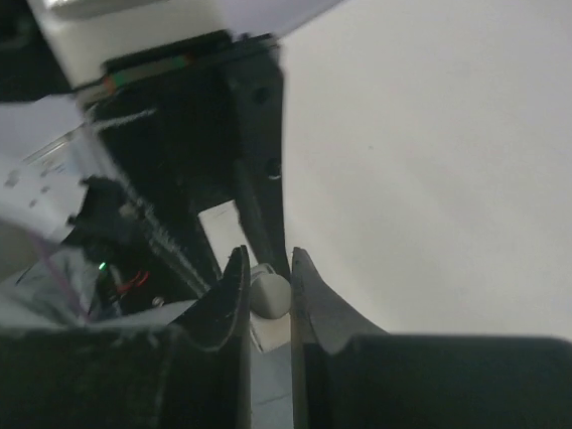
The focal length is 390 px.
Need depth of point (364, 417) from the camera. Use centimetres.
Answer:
It's about 3.6 cm away.
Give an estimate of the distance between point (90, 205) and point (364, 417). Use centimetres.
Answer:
Around 43.4 cm, point to point.
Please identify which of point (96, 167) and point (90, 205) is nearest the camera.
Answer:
It looks like point (90, 205) is nearer.
